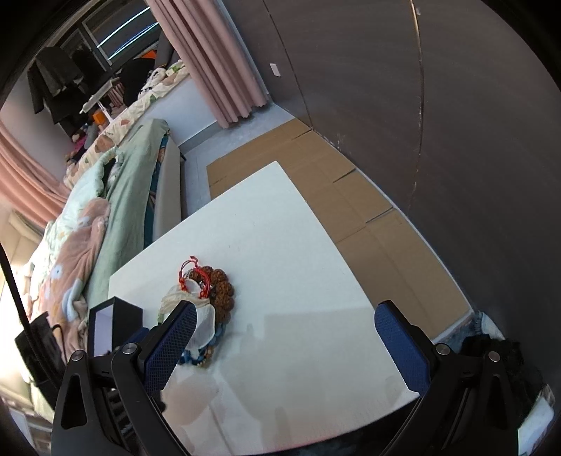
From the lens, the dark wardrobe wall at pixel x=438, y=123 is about 0.31 metres away.
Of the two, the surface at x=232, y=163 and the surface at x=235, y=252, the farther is the surface at x=232, y=163.
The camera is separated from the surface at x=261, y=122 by 1.37 metres.
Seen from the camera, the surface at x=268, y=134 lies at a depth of 1.24 metres.
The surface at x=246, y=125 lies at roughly 1.43 metres from the camera.
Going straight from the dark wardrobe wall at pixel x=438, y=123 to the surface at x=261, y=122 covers 1.31 metres.
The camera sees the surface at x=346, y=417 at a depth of 0.14 metres.
